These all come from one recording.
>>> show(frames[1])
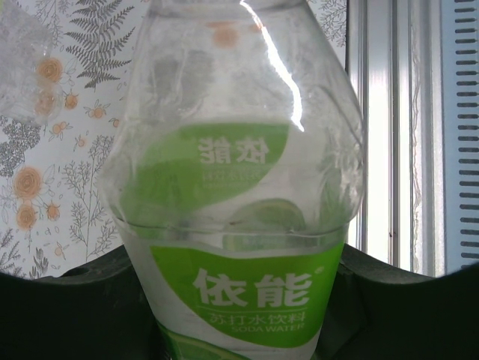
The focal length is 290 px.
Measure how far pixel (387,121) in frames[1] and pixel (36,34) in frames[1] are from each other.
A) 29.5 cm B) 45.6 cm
B
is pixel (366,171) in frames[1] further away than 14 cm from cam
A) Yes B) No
A
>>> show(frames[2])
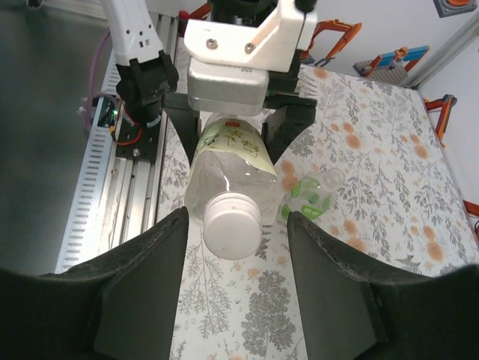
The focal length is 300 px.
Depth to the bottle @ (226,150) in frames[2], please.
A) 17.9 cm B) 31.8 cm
A
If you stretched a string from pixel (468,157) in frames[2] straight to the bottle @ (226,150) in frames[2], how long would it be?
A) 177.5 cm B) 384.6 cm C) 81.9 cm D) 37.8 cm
C
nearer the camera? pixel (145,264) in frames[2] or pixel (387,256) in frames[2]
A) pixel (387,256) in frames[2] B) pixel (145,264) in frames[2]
B
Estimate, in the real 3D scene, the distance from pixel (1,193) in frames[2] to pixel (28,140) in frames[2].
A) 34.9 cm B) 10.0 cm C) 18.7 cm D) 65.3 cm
B
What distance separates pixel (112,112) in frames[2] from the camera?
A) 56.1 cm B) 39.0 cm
A
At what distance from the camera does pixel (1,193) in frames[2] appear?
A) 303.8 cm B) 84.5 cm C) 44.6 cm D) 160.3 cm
C
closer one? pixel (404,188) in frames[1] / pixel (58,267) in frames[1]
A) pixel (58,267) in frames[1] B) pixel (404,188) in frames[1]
B
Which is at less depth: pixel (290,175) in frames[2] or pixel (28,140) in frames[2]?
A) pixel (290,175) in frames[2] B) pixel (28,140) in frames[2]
B
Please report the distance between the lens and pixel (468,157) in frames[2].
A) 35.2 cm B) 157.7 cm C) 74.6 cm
C
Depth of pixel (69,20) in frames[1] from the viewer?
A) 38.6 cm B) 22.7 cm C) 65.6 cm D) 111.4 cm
A
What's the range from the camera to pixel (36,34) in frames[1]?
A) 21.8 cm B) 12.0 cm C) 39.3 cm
C
